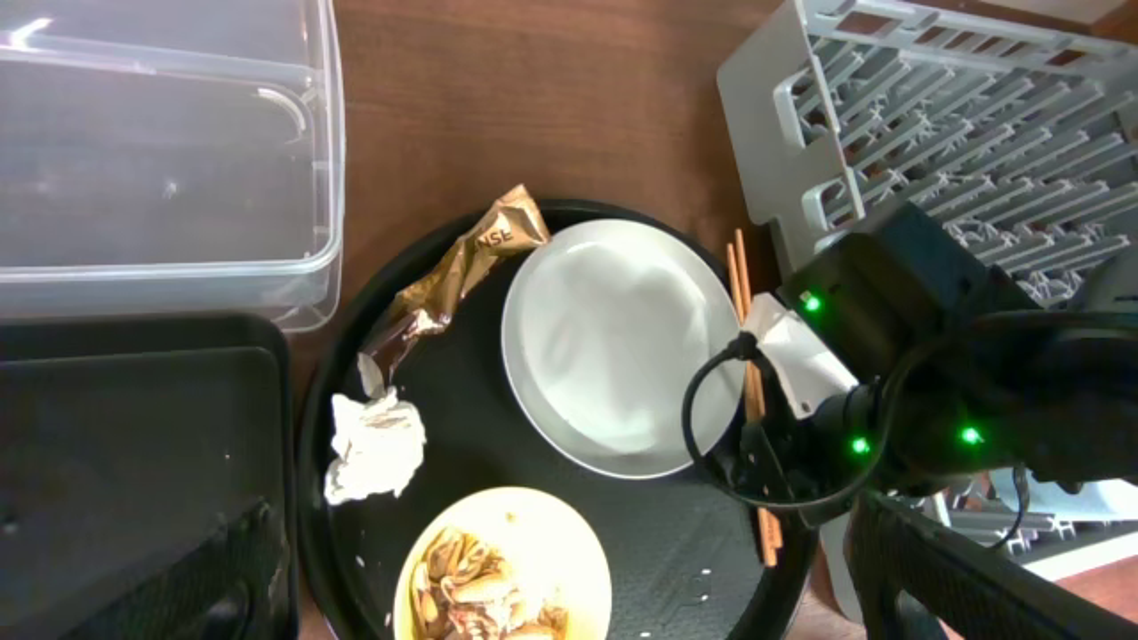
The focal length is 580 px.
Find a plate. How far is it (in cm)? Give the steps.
Position in the image: (617, 319)
Opposite edges: (569, 457), (654, 229)
Size in pixels = √((654 - 569)² + (457 - 229)²) = 243 px
Physical size ≈ 18.3 cm
Distance from the camera = focal length · physical size / size in pixels = 580 · 18.3 / 243 = 43.7 cm
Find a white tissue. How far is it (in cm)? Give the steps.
Position in the image: (381, 434)
Opposite edges: (332, 449), (424, 438)
Size in pixels = √((424 - 332)² + (449 - 438)²) = 93 px
Physical size ≈ 5.0 cm
Distance from the camera = focal length · physical size / size in pixels = 580 · 5.0 / 93 = 31.2 cm
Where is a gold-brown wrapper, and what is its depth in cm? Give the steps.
Position in the image: (511, 232)
Opposite edges: (371, 356), (536, 207)
Size in pixels = √((536 - 371)² + (356 - 207)²) = 222 px
Physical size ≈ 14.5 cm
Distance from the camera = focal length · physical size / size in pixels = 580 · 14.5 / 222 = 37.9 cm
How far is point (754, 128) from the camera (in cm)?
49.7
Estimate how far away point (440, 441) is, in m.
0.367
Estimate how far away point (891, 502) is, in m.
0.086
